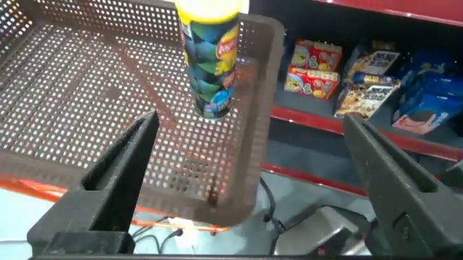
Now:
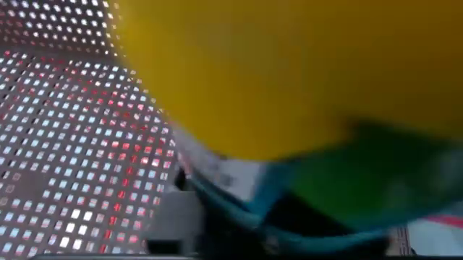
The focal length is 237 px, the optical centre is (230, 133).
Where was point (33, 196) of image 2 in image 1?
[115, 97]
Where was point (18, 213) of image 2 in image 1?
[108, 103]
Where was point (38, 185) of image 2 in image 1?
[117, 93]
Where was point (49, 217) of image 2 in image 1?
[122, 106]
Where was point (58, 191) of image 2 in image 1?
[127, 96]
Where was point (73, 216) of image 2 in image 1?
[134, 106]
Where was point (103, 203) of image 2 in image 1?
[147, 102]
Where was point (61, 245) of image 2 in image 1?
[128, 117]
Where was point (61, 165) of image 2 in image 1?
[127, 86]
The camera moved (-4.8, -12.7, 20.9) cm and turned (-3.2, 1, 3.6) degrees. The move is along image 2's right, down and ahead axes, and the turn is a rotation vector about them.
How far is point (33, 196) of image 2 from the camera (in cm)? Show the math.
Same point in image 1: (115, 97)
Lens distortion: small
Without the rotation = (115, 97) rotated by (3.2, -1, -3.6) degrees = (106, 91)
Disparity in y = 91 - 196 = -105 px
Pixels from centre = 91 - 133 = -42 px
Depth = (focal length * move down - pixels from centre * move ahead) / disparity = (237 * (-12.7) - (-42) * 20.9) / (-105) = (-3009.9 - (-877.8)) / (-105) = -2132.1 / (-105) = 20.3 cm
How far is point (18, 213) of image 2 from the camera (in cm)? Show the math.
Same point in image 1: (108, 103)
Lens distortion: small
Without the rotation = (108, 103) rotated by (3.2, -1, -3.6) degrees = (100, 97)
Disparity in y = 97 - 213 = -116 px
Pixels from centre = 97 - 133 = -36 px
Depth = (focal length * move down - pixels from centre * move ahead) / disparity = (237 * (-12.7) - (-36) * 20.9) / (-116) = (-3009.9 - (-752.4)) / (-116) = -2257.5 / (-116) = 19.5 cm
